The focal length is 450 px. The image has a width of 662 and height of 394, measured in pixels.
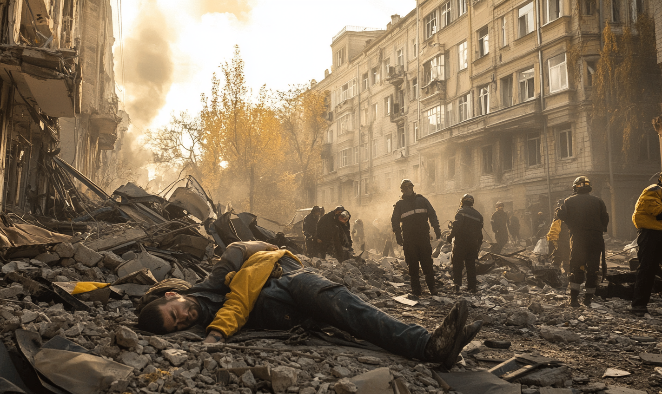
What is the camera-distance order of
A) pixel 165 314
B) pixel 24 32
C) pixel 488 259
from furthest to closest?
pixel 488 259 → pixel 24 32 → pixel 165 314

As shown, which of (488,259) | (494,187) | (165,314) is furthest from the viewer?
(494,187)

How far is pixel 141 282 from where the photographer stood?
18.1ft

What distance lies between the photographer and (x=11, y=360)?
2689 millimetres

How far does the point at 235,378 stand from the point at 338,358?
0.78m

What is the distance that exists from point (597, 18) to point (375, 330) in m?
21.2

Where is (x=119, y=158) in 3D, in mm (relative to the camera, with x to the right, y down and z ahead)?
(-26806, -4855, 56750)

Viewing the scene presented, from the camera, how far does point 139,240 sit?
770 centimetres

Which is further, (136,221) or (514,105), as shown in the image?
(514,105)

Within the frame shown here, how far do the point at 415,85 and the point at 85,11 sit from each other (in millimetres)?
20881

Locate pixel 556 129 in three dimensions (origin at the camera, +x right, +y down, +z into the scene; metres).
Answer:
(10.27, -3.06, 20.41)

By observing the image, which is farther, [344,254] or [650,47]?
[650,47]

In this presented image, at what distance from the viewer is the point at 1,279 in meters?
4.89

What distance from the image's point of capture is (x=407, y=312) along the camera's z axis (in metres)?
6.49

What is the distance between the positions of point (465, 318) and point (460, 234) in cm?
562

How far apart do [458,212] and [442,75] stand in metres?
21.9

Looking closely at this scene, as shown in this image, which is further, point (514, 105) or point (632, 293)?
point (514, 105)

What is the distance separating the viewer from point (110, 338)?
294 cm

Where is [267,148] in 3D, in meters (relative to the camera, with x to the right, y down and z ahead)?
(-4.17, -3.16, 29.47)

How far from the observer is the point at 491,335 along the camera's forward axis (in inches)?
196

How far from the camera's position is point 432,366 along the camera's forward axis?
319 cm

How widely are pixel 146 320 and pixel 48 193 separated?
912cm

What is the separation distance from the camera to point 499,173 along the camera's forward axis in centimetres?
2325
